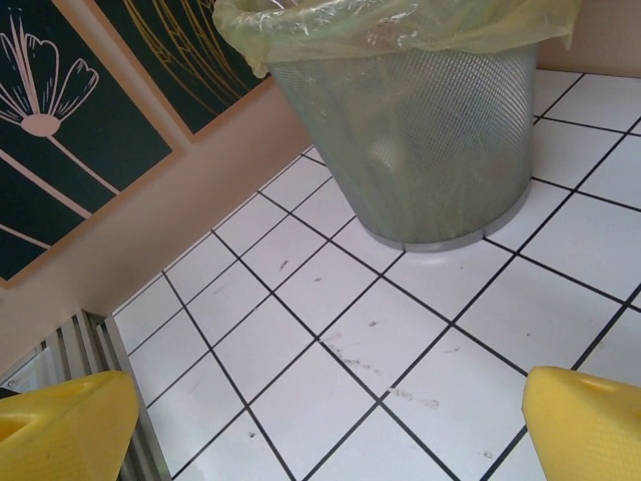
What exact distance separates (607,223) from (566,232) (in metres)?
0.036

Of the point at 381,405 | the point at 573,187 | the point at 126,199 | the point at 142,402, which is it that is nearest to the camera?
the point at 381,405

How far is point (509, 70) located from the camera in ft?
0.990

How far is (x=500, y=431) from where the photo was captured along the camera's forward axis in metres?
0.303

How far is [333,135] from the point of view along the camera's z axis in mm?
360

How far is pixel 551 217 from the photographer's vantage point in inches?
16.03

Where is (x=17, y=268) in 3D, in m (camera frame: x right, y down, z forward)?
(-0.442, 0.034, 0.572)

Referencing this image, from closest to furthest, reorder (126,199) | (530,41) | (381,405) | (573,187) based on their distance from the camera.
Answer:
1. (530,41)
2. (381,405)
3. (573,187)
4. (126,199)

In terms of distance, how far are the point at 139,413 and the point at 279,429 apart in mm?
192

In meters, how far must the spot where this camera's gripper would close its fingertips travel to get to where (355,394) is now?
0.298

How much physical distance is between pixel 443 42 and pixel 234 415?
0.382m

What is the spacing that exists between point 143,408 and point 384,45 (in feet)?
1.493

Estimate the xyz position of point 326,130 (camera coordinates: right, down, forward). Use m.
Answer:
(0.005, -0.104, 0.360)

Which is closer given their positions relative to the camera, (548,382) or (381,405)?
(548,382)

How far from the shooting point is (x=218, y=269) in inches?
22.51

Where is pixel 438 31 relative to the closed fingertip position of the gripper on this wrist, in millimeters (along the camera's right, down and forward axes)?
(73, -169, 155)

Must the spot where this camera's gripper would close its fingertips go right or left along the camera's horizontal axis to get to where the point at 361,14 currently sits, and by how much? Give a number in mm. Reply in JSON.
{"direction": "right", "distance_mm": 23}

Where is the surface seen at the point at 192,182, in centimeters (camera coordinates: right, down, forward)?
(-21.8, -10.6, 67.5)

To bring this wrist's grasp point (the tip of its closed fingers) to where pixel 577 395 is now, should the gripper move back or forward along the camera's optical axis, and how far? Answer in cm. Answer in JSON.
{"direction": "back", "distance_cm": 1.9}

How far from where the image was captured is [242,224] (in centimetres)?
62.0

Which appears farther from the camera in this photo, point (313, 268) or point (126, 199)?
point (126, 199)

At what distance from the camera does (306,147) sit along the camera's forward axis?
0.695 meters

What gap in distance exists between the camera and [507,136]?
0.346m

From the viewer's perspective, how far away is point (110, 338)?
57.4cm

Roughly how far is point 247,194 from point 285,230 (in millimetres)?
142

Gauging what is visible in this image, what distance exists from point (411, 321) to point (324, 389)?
109mm
